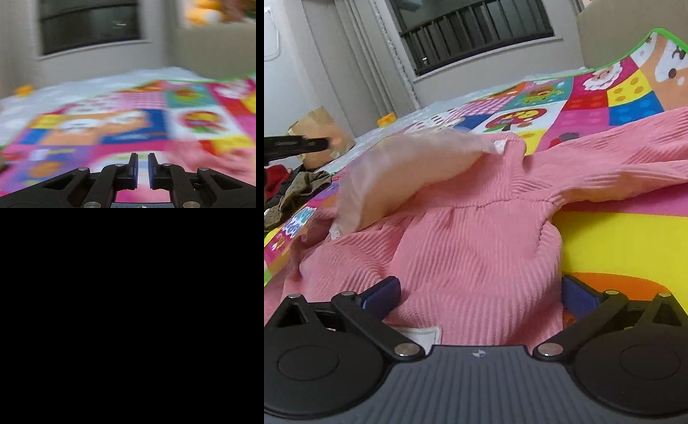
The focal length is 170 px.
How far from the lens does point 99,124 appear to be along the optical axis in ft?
1.686

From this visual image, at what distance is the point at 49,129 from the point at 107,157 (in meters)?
0.279

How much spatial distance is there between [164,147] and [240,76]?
0.511 metres

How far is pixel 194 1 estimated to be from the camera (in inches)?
46.80

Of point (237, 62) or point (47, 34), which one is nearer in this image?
point (237, 62)

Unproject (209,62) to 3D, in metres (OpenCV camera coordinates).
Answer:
(0.480, -0.254, 0.907)

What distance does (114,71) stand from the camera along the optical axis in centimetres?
215.4

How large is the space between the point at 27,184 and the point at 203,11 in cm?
147.9

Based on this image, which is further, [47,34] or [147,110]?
[47,34]

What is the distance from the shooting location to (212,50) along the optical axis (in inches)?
33.76

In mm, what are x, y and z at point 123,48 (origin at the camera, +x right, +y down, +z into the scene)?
(-68, -706, 2090)

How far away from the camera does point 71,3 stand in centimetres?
186.7

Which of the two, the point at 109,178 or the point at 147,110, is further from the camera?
the point at 147,110

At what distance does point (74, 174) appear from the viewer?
85mm

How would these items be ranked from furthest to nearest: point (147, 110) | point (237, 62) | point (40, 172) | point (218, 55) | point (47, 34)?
point (47, 34), point (218, 55), point (237, 62), point (147, 110), point (40, 172)

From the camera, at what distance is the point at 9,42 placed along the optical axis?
1680mm

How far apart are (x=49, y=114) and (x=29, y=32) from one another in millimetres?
1705

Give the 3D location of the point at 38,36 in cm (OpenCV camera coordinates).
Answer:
(-117.9, -90.2, 186.0)

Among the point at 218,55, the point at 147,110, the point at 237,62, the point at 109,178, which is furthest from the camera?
the point at 218,55

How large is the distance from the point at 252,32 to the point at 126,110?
0.633m

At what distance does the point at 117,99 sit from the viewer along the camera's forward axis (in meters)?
0.689

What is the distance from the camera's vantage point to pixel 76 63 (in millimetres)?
2052

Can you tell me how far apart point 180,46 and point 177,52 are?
0.074 m
